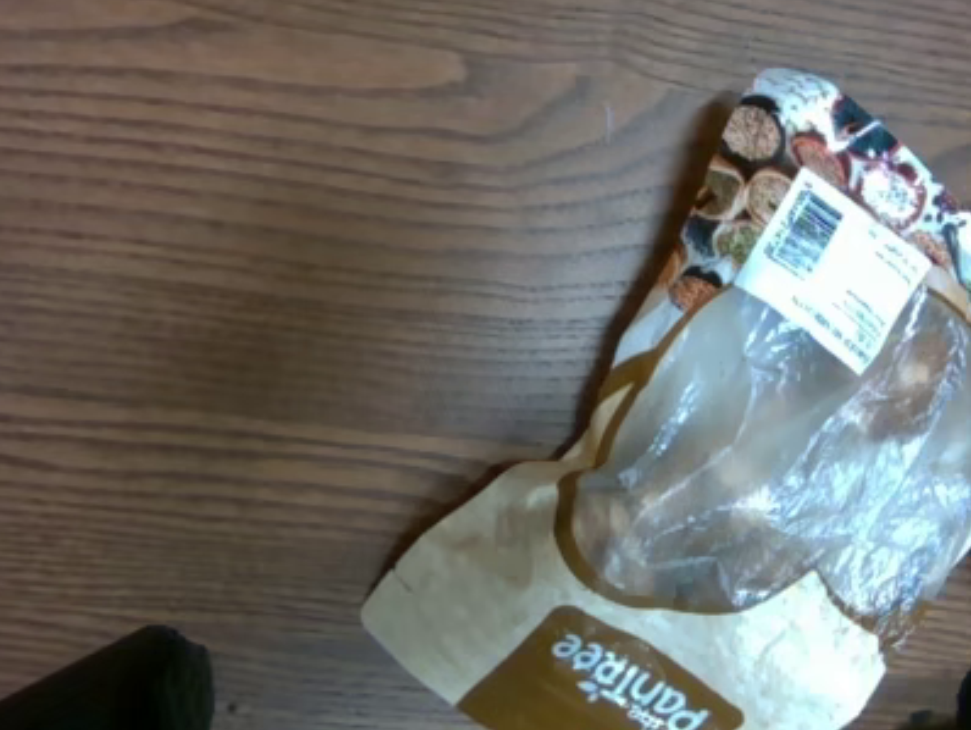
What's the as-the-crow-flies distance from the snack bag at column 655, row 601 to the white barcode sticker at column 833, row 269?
105 mm
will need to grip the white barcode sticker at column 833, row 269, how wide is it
46 mm
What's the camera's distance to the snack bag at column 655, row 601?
223 mm
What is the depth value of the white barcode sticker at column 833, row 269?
221 mm
